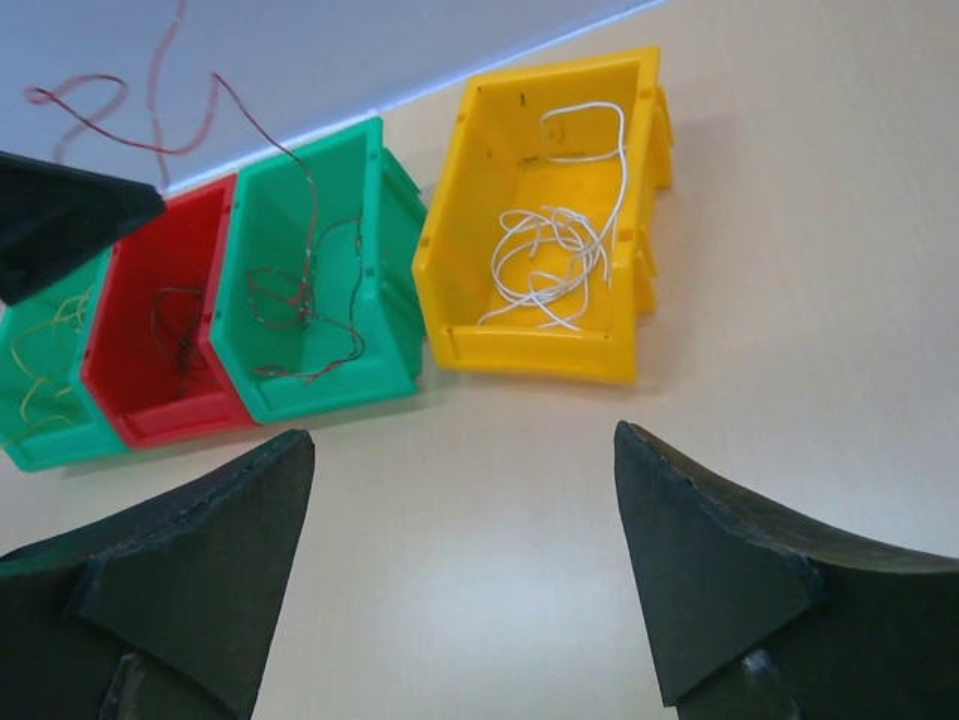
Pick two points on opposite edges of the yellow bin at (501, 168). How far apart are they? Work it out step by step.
Real size ~ 18.1 cm
Edges: (530, 372), (554, 64)
Size in pixels = sqrt((554 - 530)**2 + (372 - 64)**2) = 309 px
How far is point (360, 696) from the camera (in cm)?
32.5
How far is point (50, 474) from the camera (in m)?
0.50
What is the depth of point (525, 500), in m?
0.33
